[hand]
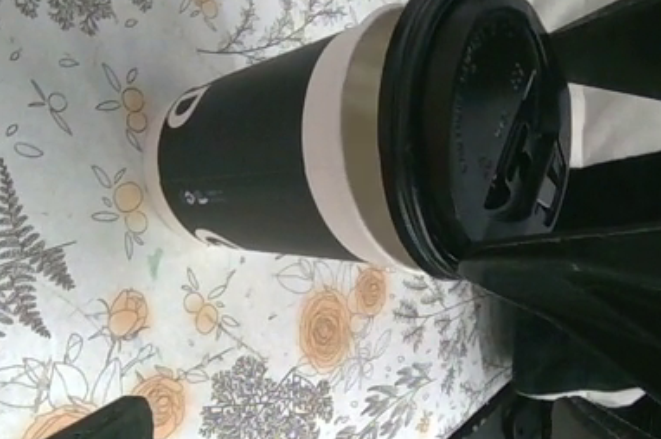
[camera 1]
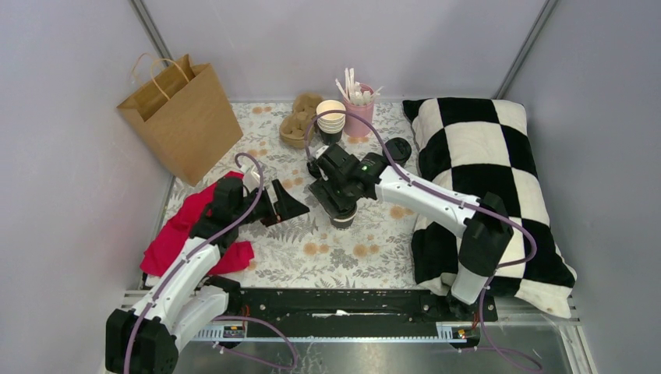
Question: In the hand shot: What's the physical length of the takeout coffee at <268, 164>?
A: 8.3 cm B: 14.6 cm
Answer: B

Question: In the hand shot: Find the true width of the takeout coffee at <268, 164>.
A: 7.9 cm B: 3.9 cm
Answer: A

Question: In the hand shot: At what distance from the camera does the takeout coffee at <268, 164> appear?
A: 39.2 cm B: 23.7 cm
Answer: B

